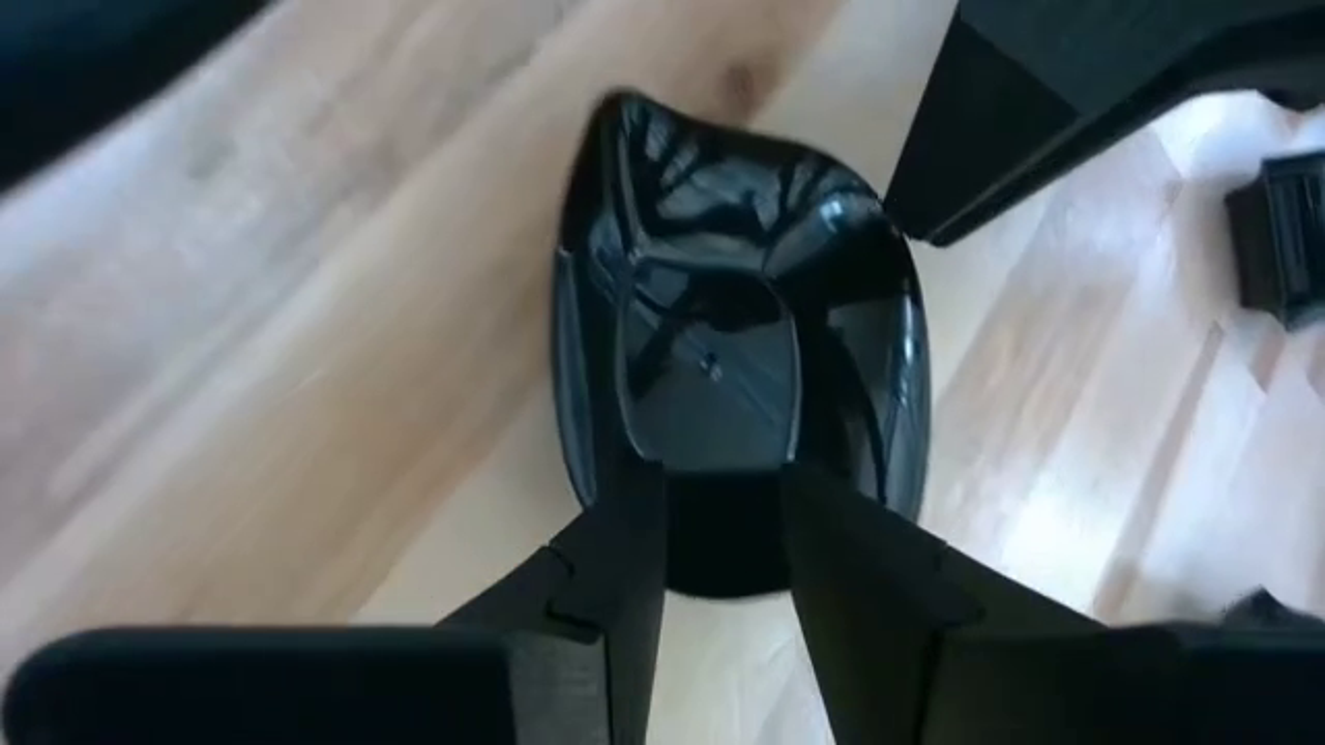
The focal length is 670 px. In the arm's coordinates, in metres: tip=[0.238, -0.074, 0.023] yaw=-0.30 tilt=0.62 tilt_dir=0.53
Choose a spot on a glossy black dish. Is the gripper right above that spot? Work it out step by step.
Glossy black dish: pixel (742, 348)
Going straight down, the gripper lands at: (707, 493)
Offset right in the picture ≈ 0.006 m
Offset up in the picture ≈ 0.025 m
Picture right, in the arm's axes = (cos(yaw), sin(yaw)) = (cos(-0.30), sin(-0.30)) = (0.955, -0.296)
Picture up, in the arm's axes = (-sin(yaw), cos(yaw)) = (0.296, 0.955)
Move = offset right × picture right + offset up × picture up = 0.006 × (0.955, -0.296) + 0.025 × (0.296, 0.955) = (0.013, 0.022) m
Target = tip + move = (0.238, -0.074) + (0.013, 0.022) = (0.251, -0.052) m
Distance to move = √(0.013² + 0.022²) = 0.026 m
Lined up (within 0.02 m)? 0.026 ≥ 0.02, so no
